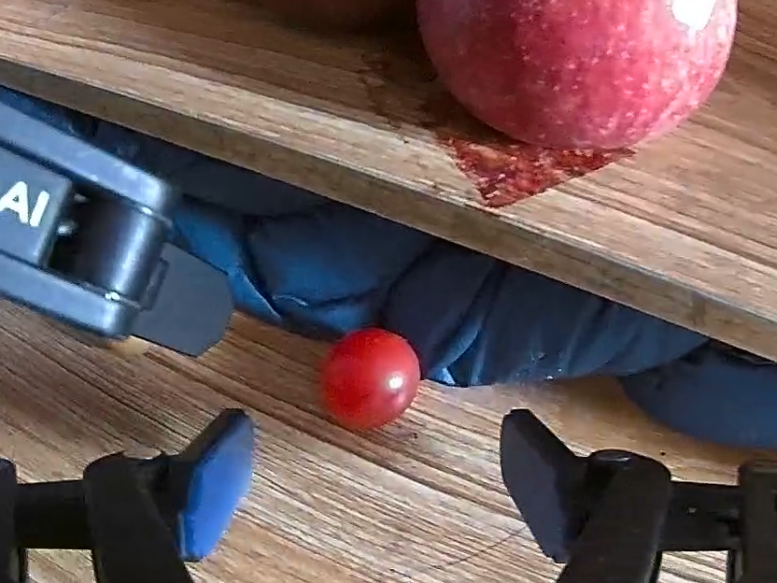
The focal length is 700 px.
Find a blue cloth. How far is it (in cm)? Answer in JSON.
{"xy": [461, 304], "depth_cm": 17.6}
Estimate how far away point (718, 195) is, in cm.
14.7
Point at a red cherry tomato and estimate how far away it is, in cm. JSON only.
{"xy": [371, 391], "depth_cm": 17.2}
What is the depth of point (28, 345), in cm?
19.4
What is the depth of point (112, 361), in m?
0.192
